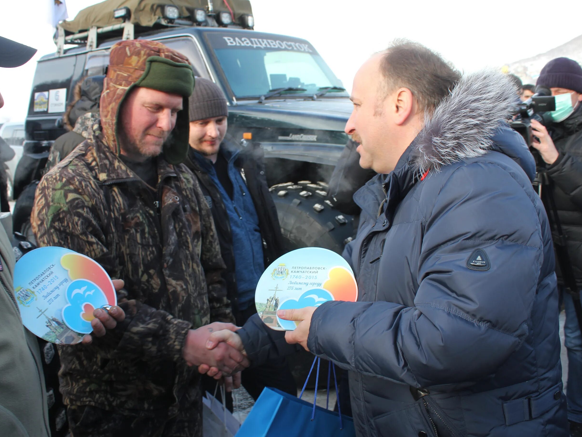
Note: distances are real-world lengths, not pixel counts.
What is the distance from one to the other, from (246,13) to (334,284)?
214 inches

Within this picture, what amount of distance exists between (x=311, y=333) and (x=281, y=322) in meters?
0.21

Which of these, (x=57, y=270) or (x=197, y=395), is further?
(x=197, y=395)

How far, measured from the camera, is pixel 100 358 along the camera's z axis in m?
1.89

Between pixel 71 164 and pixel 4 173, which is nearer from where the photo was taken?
pixel 71 164

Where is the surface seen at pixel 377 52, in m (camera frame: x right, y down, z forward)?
(0.29, -0.55, 1.65)

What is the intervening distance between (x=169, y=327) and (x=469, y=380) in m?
1.12

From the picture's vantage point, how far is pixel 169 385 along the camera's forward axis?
6.82ft

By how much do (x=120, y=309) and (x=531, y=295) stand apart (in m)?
1.30

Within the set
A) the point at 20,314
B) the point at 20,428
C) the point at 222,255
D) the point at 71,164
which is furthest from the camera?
the point at 222,255

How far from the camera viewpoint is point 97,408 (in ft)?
6.31

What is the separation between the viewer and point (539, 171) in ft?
9.88

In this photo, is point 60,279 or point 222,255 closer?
point 60,279

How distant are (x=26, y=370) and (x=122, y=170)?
2.85 ft

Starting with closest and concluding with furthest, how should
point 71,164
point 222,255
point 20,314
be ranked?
point 20,314 < point 71,164 < point 222,255

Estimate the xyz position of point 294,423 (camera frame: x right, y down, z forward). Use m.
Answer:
(0.01, 0.67, 1.62)

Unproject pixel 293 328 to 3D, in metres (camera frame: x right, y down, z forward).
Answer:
(0.01, 0.36, 1.61)

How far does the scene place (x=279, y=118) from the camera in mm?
4078

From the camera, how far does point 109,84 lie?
216cm

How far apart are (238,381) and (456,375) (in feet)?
4.48

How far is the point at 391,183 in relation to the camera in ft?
4.78

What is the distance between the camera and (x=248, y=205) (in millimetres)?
3138

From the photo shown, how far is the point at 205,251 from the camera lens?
2.44 metres
